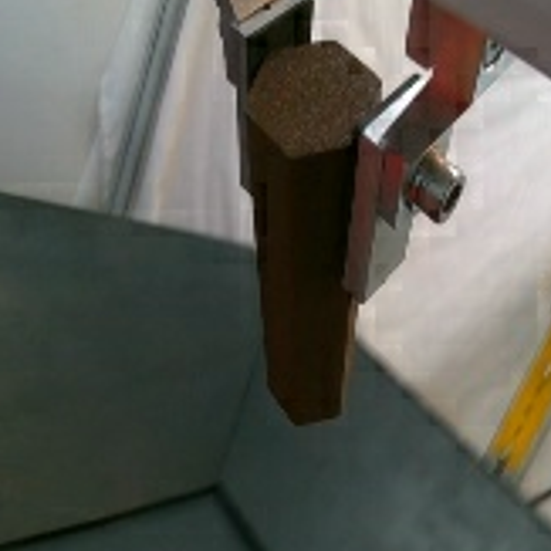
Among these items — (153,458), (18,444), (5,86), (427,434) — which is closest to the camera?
(18,444)

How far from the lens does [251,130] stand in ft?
0.409

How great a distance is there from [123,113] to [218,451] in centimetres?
64.8

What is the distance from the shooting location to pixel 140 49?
1.014 m

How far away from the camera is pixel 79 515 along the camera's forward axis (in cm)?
43.4

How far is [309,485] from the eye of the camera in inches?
20.92

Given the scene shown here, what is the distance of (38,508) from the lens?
41.1cm

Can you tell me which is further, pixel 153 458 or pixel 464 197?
pixel 464 197

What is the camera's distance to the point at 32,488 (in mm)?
409

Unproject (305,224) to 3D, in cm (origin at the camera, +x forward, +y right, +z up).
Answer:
(12.7, 0.7, 0.9)

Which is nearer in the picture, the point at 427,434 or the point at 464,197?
the point at 427,434

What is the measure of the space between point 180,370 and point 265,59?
430 millimetres

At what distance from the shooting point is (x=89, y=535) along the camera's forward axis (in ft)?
1.439

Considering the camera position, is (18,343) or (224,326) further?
(224,326)

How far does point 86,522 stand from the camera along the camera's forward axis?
1.445 ft

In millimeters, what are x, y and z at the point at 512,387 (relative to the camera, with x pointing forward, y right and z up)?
(597, 272, -96)

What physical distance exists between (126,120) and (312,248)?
3.175ft

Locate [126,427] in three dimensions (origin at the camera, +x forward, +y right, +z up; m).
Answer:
(0.481, -0.136, -0.105)

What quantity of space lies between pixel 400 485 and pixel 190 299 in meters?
0.259

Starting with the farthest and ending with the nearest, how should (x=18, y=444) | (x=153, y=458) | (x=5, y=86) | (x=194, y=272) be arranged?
(x=5, y=86)
(x=194, y=272)
(x=153, y=458)
(x=18, y=444)

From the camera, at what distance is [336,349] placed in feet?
0.530

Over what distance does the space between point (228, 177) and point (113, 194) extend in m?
0.254

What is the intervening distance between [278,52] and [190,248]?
45.2cm
